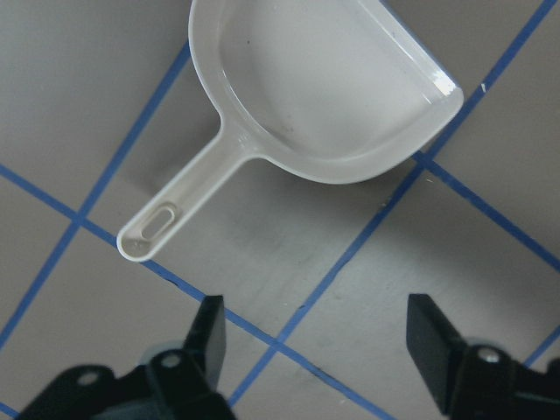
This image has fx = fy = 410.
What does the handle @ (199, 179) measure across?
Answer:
3.4 cm.
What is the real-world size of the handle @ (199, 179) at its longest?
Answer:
14.8 cm.
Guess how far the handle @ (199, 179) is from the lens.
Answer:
34.8 cm.
